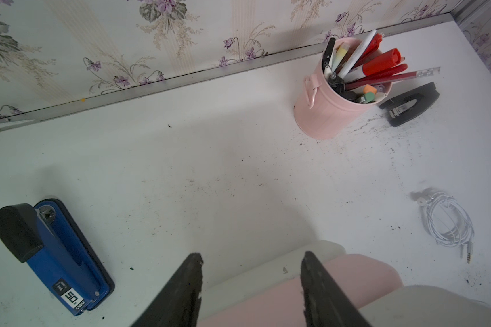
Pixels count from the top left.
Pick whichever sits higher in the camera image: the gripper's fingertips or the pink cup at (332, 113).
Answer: The pink cup at (332, 113) is higher in the camera image.
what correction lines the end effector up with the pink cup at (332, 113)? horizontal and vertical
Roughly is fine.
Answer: Roughly 11 centimeters right and 1 centimeter up.
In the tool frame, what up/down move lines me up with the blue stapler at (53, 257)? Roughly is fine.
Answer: Move the gripper 12 centimeters down.
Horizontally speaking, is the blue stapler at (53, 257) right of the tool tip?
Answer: no
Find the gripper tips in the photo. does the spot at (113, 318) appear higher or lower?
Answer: The spot at (113, 318) is lower in the photo.
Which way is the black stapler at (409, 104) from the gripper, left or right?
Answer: Should be right.
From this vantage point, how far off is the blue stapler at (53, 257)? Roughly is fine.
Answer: 22 centimeters.
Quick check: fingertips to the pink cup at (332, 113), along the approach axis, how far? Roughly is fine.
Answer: Approx. 19 centimeters.
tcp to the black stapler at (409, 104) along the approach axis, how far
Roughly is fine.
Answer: The black stapler at (409, 104): 29 centimeters.
